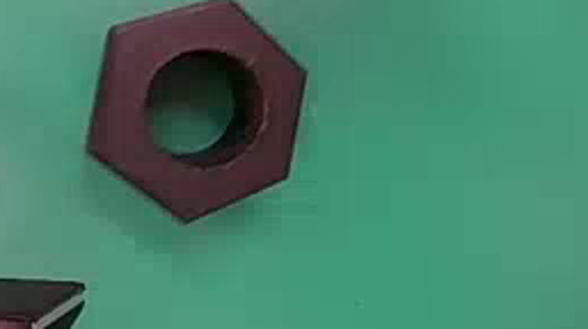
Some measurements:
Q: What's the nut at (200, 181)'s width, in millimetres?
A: 83 millimetres.
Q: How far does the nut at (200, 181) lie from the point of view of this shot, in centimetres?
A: 20.9 centimetres.
